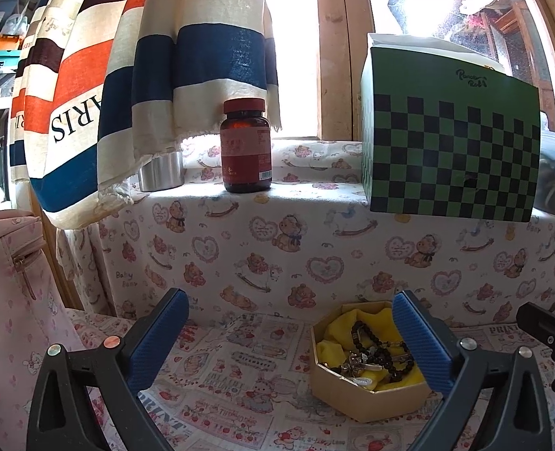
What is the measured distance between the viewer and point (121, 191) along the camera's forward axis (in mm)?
229

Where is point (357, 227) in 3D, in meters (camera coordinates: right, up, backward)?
(0.072, -0.002, -0.210)

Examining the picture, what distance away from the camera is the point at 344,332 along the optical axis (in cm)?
20.6

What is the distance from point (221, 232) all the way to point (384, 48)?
0.23 m

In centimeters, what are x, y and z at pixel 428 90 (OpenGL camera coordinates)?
(11.2, 10.1, -13.4)

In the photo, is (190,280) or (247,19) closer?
(247,19)

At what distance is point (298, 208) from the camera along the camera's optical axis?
0.22 m

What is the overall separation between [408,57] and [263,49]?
0.527ft

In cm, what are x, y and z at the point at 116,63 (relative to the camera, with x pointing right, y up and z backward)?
(-16.1, 15.6, -15.8)

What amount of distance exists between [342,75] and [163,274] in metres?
0.39

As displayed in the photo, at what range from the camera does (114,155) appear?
183 millimetres

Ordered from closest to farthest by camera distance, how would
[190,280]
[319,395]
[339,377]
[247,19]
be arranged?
[339,377]
[319,395]
[247,19]
[190,280]

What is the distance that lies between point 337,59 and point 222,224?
0.30 m

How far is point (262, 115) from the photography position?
25.1cm

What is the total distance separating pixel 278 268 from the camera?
9.80 inches

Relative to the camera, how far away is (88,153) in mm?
258

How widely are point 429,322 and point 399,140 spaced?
0.13m

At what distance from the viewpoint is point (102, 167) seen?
182 millimetres

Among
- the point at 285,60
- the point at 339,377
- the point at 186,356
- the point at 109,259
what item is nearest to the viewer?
the point at 339,377

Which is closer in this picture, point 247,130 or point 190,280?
point 247,130

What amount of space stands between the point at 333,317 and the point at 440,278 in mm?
119

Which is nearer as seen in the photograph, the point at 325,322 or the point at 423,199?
the point at 423,199

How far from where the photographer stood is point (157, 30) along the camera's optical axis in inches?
5.71
